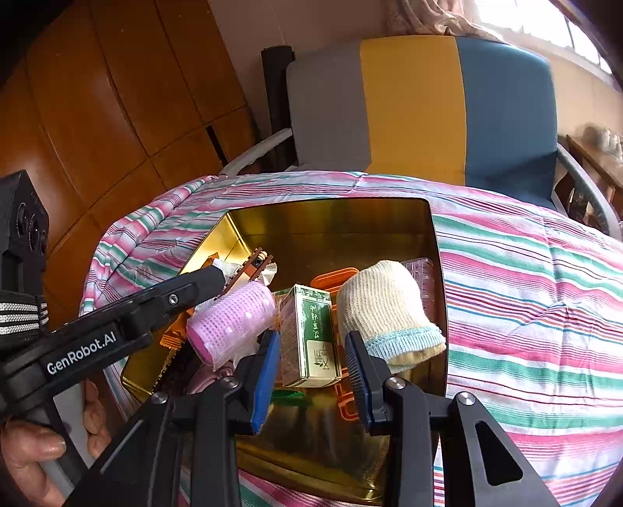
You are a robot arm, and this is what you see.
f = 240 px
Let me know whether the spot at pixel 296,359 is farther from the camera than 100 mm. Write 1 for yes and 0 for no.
1

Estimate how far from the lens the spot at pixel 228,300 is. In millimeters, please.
about 153 mm

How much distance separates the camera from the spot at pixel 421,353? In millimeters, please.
about 128 mm

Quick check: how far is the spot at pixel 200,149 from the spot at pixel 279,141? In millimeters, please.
about 503 mm

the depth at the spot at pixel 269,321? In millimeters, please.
about 168 mm

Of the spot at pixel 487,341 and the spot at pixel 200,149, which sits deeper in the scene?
the spot at pixel 200,149

